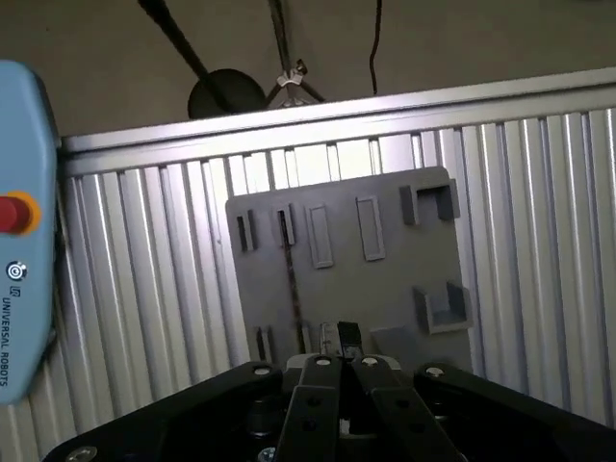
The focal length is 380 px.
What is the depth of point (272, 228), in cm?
34.8
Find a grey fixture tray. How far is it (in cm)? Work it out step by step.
Pixel: (372, 238)
Opposite edges: (241, 294), (459, 267)
Apparent size = sqrt((459 - 241)**2 + (294 - 267)**2) = 220 px
Real size ~ 20.4 cm
Depth = focal length * real size / apparent size = 380 * 20.4 / 220 = 35.2 cm
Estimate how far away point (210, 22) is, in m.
1.13
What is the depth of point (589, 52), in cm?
113.9
